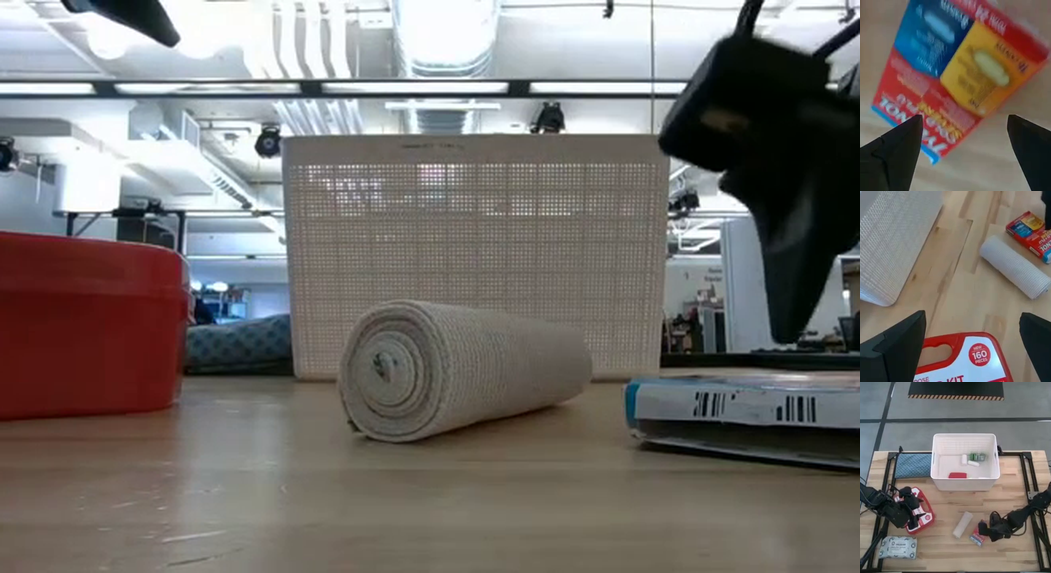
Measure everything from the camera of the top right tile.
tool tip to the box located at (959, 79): 1 in
